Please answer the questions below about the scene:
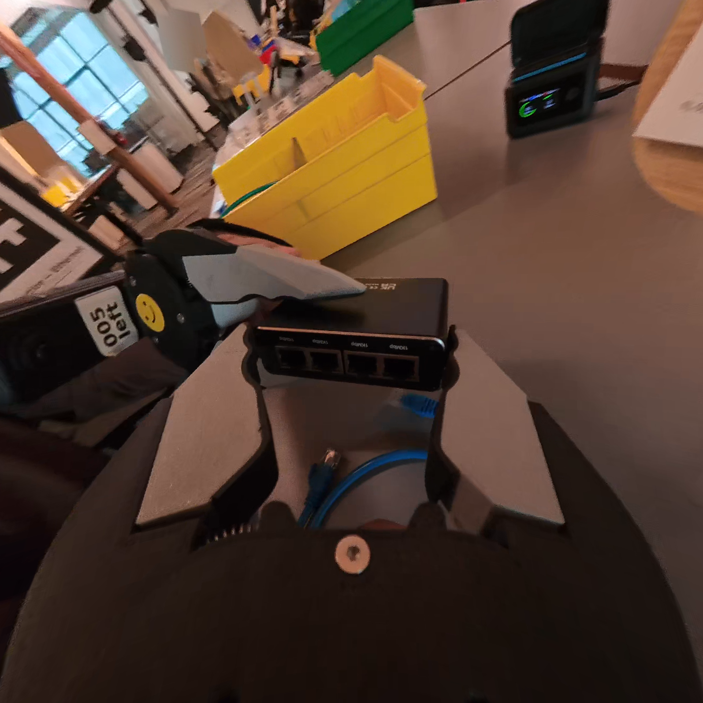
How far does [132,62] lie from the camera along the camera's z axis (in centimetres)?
462.5

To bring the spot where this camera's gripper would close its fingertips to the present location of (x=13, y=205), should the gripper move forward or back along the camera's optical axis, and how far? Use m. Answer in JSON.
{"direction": "forward", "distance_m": 0.415}

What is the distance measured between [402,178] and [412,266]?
9.5cm

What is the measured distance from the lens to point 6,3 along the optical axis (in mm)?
3402

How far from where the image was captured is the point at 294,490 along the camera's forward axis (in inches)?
8.48

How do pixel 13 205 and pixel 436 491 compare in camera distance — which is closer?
pixel 436 491

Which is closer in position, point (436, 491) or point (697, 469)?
point (436, 491)

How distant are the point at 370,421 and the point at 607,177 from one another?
0.275 metres

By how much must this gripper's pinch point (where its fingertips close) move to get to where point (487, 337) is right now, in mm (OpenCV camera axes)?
(98, 4, 59)

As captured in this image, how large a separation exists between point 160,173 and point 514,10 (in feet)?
19.617

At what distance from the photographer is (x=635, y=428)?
14.8 centimetres

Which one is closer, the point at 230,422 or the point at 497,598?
the point at 497,598

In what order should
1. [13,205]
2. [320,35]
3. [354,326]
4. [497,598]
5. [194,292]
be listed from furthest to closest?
1. [320,35]
2. [13,205]
3. [194,292]
4. [354,326]
5. [497,598]

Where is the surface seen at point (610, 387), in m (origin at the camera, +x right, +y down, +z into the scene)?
(0.143, 0.020, 0.162)

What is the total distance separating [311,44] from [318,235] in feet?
5.334

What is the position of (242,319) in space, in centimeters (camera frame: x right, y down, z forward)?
(-7.4, -2.2, 20.1)

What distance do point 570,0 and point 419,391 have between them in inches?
14.53

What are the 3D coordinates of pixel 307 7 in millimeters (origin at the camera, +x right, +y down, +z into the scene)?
(-458, -3545, 3039)

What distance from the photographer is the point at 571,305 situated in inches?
7.75

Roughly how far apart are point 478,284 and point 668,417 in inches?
5.50

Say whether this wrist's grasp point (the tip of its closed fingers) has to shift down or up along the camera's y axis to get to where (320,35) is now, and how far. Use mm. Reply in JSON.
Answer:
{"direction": "up", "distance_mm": 865}

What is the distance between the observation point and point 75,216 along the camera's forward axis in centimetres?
201.5

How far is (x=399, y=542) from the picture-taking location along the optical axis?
0.168 ft

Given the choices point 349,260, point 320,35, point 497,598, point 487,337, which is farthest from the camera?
point 320,35

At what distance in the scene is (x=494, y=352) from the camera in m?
0.203

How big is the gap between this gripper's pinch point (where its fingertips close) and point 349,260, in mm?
210

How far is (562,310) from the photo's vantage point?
0.649ft
